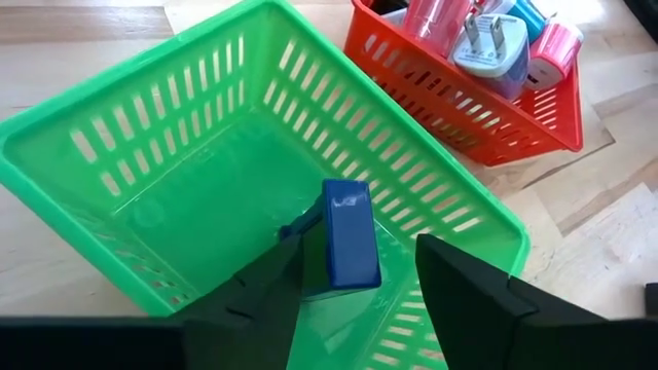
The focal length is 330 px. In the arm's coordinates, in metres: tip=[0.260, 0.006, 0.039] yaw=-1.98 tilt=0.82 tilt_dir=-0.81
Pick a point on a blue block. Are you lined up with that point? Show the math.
Blue block: pixel (348, 235)
Where the gripper would land if it went straight down: (362, 246)
Gap right in the image ≈ -0.007 m
Gap up in the image ≈ 0.001 m
Image right, in the arm's axes = (cos(yaw), sin(yaw)) = (cos(-1.98), sin(-1.98)) = (-0.398, -0.917)
Image up, in the arm's axes = (-sin(yaw), cos(yaw)) = (0.917, -0.398)
Move = gap right · image right + gap up · image up = -0.007 · (-0.398, -0.917) + 0.001 · (0.917, -0.398) = (0.004, 0.006) m
New position = tip + move = (0.260, 0.006) + (0.004, 0.006) = (0.264, 0.012) m
Distance to move = √(0.004² + 0.006²) = 0.007 m
Lined up (within 0.02 m)? 0.007 < 0.02, so yes
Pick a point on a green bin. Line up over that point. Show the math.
Green bin: pixel (154, 195)
Where the gripper would land if it went straight down: (362, 246)
Gap right in the image ≈ -0.069 m
Gap up in the image ≈ 0.027 m
Image right, in the arm's axes = (cos(yaw), sin(yaw)) = (cos(-1.98), sin(-1.98)) = (-0.398, -0.917)
Image up, in the arm's axes = (-sin(yaw), cos(yaw)) = (0.917, -0.398)
Move = gap right · image right + gap up · image up = -0.069 · (-0.398, -0.917) + 0.027 · (0.917, -0.398) = (0.052, 0.053) m
New position = tip + move = (0.260, 0.006) + (0.052, 0.053) = (0.312, 0.059) m
Distance to move = √(0.052² + 0.053²) = 0.074 m
Lined up already (within 0.02 m)? 0.074 ≥ 0.02, so no
